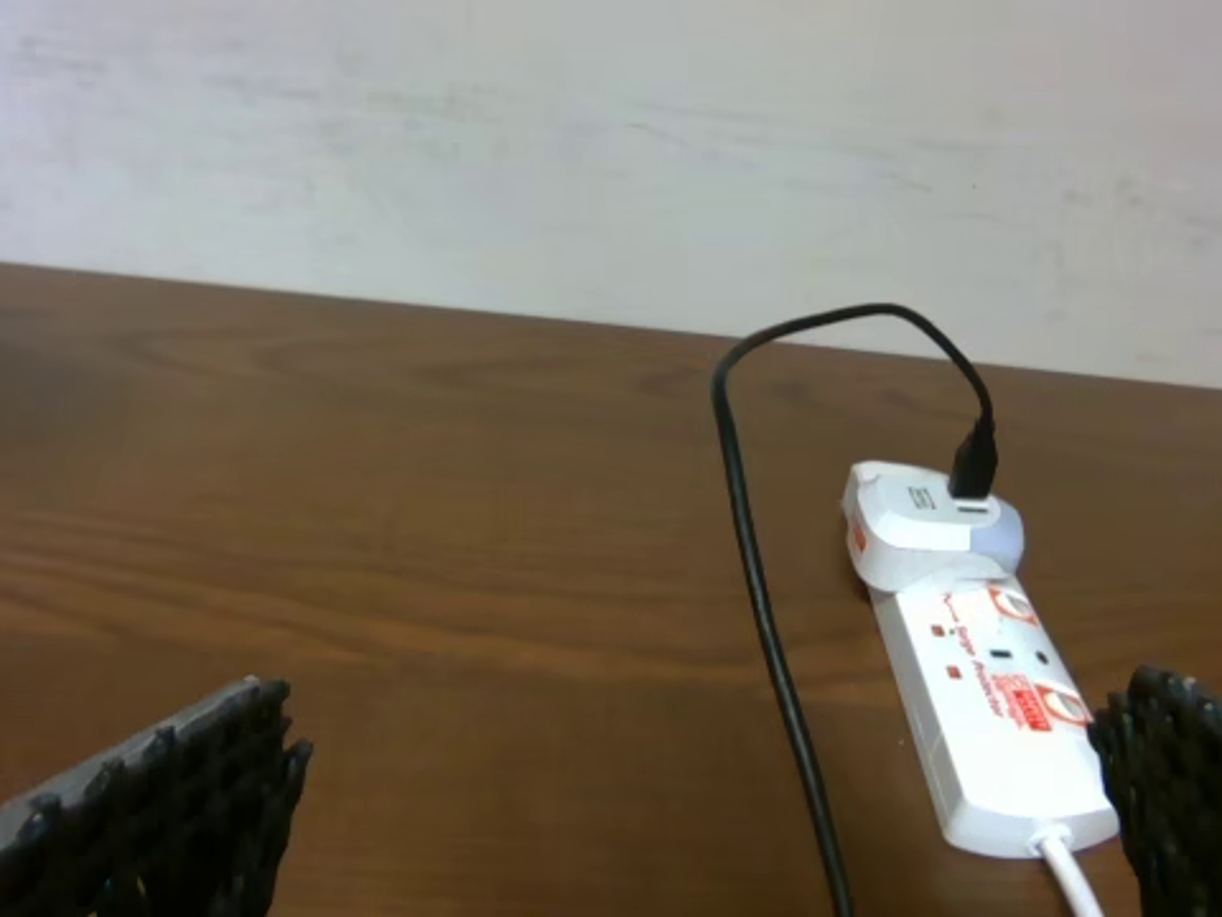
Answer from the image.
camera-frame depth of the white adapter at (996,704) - 30.2 cm
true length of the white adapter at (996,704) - 15.8 cm
